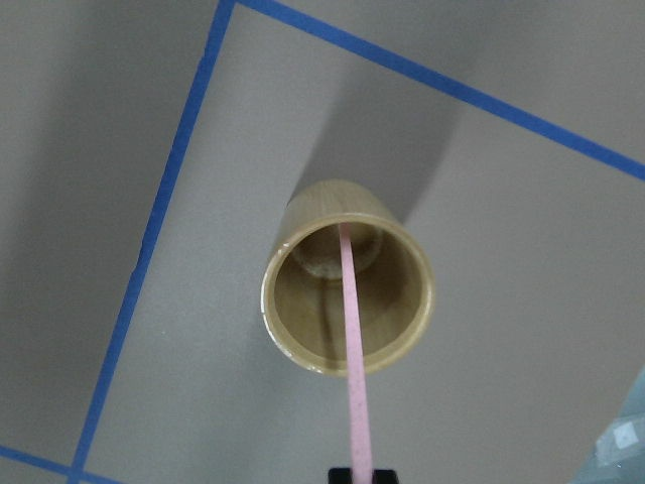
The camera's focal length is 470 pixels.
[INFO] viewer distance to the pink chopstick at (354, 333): 19.6 cm
